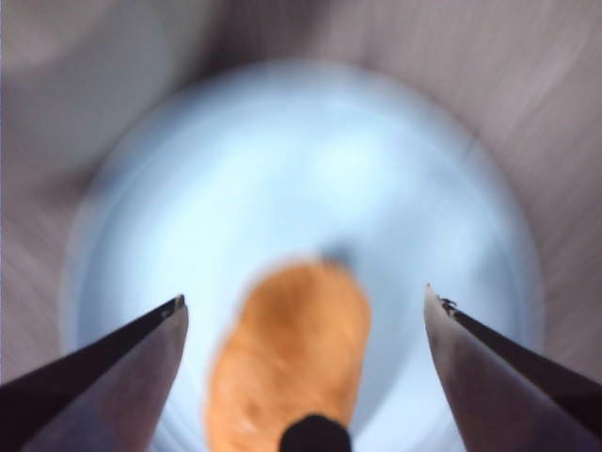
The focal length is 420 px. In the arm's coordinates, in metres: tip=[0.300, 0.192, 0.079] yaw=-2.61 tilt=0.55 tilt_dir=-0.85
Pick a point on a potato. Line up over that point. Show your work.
Potato: at (292, 358)
Spot straight below the gripper: (313, 305)
Error right in the image ≈ -0.008 m
Error up in the image ≈ -0.019 m
Image right, in the arm's axes = (cos(yaw), sin(yaw)) = (cos(-2.61), sin(-2.61)) = (-0.862, -0.507)
Image up, in the arm's axes = (-sin(yaw), cos(yaw)) = (0.507, -0.862)
Move = error right · image right + error up · image up = -0.008 · (-0.862, -0.507) + (-0.019) · (0.507, -0.862) = (-0.003, 0.020) m
Goal = tip + move = (0.300, 0.192) + (-0.003, 0.020) = (0.297, 0.212) m
Distance to move = √((-0.003)² + 0.020²) = 0.02022 m
Lined up before the move (within 0.02 m)? 0.02022 ≥ 0.02, so no
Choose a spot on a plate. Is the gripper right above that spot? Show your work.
Plate: at (309, 179)
Spot straight below the gripper: (313, 305)
Error right in the image ≈ -0.007 m
Error up in the image ≈ 0.061 m
Image right, in the arm's axes = (cos(yaw), sin(yaw)) = (cos(-2.61), sin(-2.61)) = (-0.862, -0.507)
Image up, in the arm's axes = (-sin(yaw), cos(yaw)) = (0.507, -0.862)
Move = error right · image right + error up · image up = -0.007 · (-0.862, -0.507) + 0.061 · (0.507, -0.862) = (0.037, -0.049) m
Goal = tip + move = (0.300, 0.192) + (0.037, -0.049) = (0.337, 0.143) m
Distance to move = √(0.037² + (-0.049)²) = 0.061 m
Lined up (within 0.02 m)? 0.061 ≥ 0.02, so no
